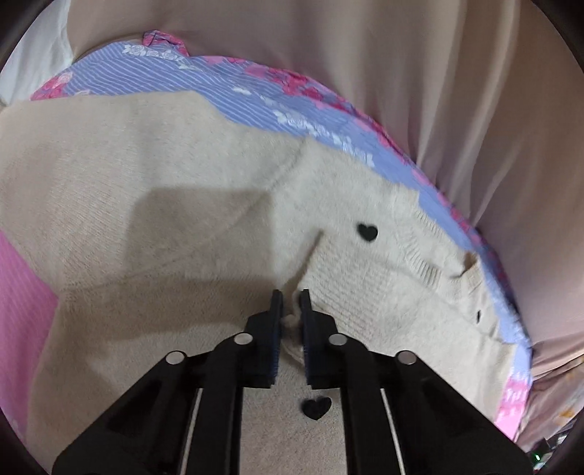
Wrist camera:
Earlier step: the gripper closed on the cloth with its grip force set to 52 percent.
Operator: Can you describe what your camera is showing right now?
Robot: My dark gripper fingers are at a beige garment with black heart-shaped buttons, which lies on a blue and pink patterned cloth with plain beige fabric behind it.
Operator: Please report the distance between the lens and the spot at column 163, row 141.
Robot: 4.8 inches
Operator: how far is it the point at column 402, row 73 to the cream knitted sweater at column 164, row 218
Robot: 12.0 inches
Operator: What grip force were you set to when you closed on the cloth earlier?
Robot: It was set to 52 percent.
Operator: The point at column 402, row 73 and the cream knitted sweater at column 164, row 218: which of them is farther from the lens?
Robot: the point at column 402, row 73
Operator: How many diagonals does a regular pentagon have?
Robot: A regular pentagon has five diagonals.
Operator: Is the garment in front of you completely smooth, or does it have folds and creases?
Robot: It has folds and creases, especially near the gripper fingers.
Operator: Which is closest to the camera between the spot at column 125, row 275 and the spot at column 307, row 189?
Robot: the spot at column 125, row 275
